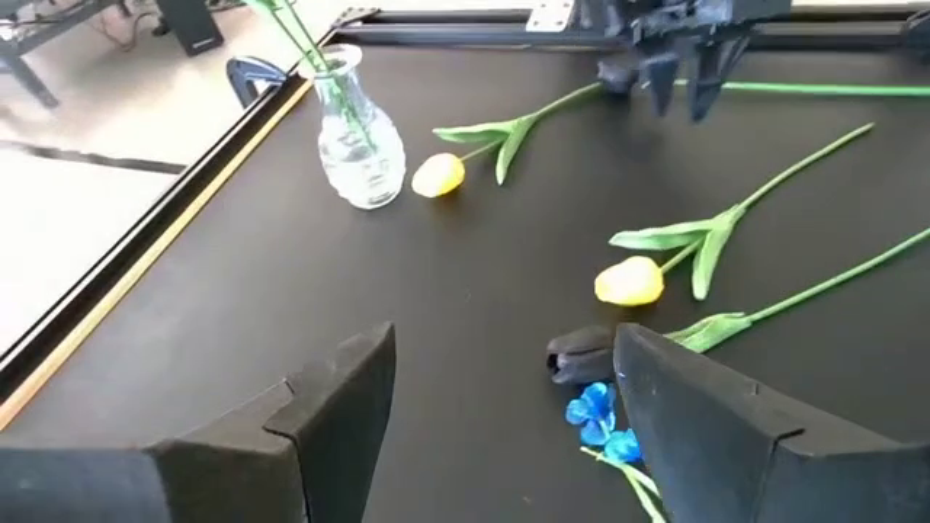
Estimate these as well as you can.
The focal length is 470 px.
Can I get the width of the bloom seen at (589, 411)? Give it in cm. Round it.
roughly 3 centimeters

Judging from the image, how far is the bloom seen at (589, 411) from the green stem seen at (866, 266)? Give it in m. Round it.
Close to 0.23 meters.

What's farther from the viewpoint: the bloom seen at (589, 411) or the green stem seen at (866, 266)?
The more distant is the green stem.

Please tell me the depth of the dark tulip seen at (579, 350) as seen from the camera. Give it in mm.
Close to 284 millimeters.

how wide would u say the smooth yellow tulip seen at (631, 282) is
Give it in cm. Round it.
3 centimeters wide.

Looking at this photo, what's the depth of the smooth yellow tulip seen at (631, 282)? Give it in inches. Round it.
Around 12 inches.

